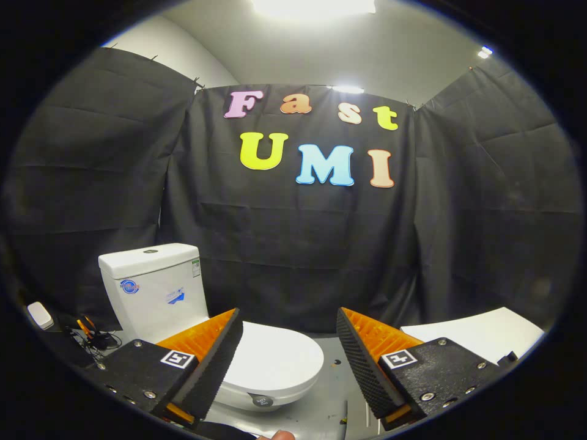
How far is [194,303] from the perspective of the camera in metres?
0.598

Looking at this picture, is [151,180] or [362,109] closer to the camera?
[151,180]

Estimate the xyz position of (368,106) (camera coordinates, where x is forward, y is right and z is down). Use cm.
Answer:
(124.8, 60.1, -106.3)

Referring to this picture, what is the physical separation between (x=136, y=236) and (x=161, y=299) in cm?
77.6

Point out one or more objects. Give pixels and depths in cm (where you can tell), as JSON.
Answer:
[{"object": "grey floor", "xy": [326, 391]}, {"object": "small white box", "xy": [40, 315]}, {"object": "tank", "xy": [156, 287], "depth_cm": 44.9}, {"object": "white board", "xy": [480, 333]}, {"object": "white toilet lid", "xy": [274, 360], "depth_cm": 41.8}, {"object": "bowl", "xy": [259, 400]}]

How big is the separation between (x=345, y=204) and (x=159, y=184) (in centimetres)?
128.1

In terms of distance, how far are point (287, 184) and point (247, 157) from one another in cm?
36.0

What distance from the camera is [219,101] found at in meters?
1.280

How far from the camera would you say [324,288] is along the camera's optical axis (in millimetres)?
1193

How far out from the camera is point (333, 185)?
1.220 meters

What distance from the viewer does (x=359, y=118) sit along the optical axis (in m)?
1.247

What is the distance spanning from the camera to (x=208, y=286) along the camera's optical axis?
1202mm

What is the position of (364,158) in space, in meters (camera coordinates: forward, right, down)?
(1.215, 0.476, -0.479)

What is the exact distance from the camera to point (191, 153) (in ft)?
3.928

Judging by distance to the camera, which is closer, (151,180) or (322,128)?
(151,180)

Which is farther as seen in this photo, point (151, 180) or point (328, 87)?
point (328, 87)

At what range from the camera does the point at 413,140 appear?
1.146 metres

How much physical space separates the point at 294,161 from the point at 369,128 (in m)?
0.654
